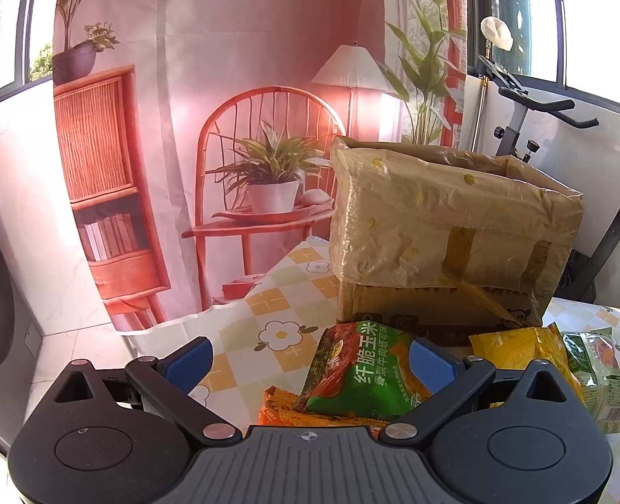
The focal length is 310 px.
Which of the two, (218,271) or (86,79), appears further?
(218,271)

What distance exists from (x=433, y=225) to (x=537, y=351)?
0.546ft

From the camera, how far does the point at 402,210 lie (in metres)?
0.278

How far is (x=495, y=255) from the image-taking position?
0.281m

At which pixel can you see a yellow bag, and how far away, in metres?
[519,352], 0.242 metres

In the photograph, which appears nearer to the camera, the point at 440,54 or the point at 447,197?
the point at 447,197

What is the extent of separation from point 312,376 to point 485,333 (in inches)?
8.94

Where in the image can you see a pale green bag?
(597,372)

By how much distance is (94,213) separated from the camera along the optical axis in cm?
59.6

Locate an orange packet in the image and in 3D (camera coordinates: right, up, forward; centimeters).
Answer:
[283,409], at (-2.2, -13.4, 23.8)

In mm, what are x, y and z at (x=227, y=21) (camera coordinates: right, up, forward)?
(-185, 525, 539)

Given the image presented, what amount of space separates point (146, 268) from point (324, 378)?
63.4 centimetres

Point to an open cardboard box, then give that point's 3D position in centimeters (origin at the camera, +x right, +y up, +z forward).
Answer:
(448, 236), at (13.6, 1.7, 28.2)

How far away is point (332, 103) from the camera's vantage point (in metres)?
0.738

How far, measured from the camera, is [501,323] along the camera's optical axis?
324 millimetres

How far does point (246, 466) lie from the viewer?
0.047 m

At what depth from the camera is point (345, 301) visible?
1.088ft

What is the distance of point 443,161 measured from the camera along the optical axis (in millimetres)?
425

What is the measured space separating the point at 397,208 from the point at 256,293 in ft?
0.860

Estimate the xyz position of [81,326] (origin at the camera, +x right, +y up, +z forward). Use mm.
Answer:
(-991, -309, 1038)

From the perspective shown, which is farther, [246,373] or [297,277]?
[297,277]
